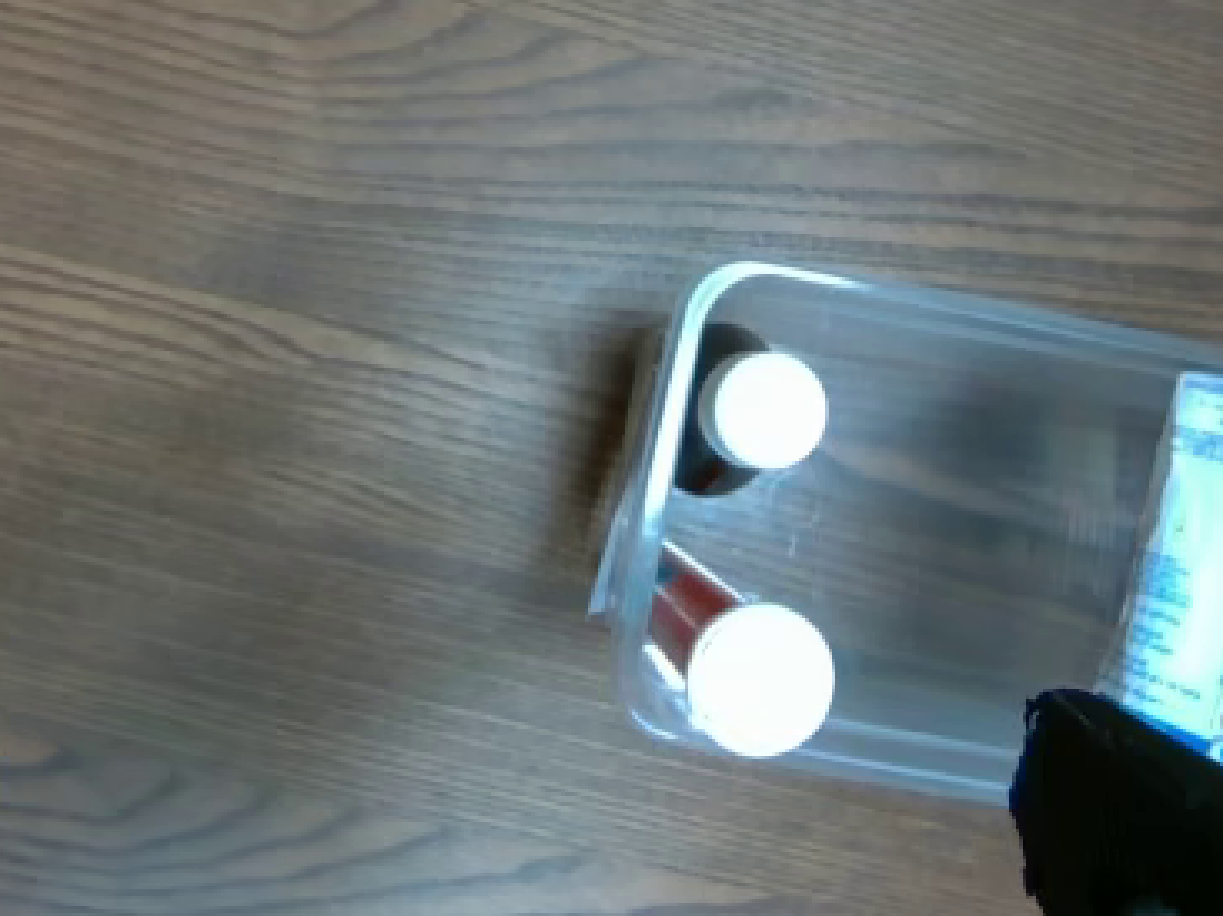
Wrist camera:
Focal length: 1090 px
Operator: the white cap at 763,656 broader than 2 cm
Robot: yep
